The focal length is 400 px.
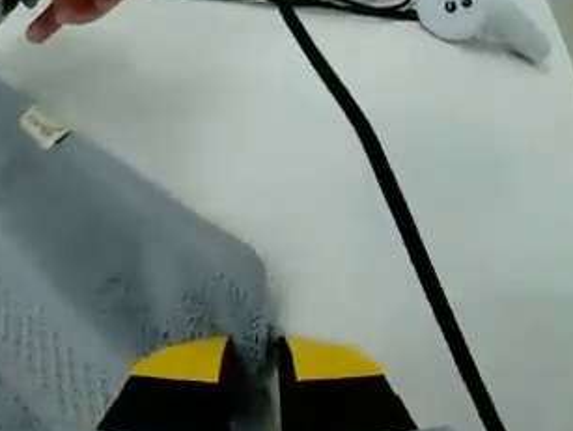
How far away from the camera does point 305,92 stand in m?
0.226

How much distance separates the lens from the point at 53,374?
0.109 metres

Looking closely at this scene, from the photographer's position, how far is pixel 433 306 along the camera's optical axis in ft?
0.490

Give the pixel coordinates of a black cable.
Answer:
(379, 174)

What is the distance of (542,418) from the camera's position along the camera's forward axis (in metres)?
0.118

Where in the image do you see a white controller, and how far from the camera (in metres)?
(471, 10), 0.273 metres

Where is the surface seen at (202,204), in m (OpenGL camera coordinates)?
(-0.036, 0.004, -0.168)

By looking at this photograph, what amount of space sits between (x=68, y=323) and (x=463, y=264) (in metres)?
0.159

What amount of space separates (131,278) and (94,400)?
0.152ft

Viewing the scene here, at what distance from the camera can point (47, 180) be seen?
0.162 meters

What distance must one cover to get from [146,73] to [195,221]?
12.3cm

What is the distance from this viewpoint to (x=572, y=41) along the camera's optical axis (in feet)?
8.420

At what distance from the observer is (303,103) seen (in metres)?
0.220

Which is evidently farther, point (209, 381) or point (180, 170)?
point (180, 170)

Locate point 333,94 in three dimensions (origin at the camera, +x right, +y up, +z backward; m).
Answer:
(0.028, 0.072, -0.229)

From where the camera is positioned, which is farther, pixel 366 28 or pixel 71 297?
pixel 366 28

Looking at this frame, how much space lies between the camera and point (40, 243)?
5.36 inches

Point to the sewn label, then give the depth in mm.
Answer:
(41,127), 184 mm

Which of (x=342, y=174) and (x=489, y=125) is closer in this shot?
(x=342, y=174)

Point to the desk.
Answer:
(510, 189)
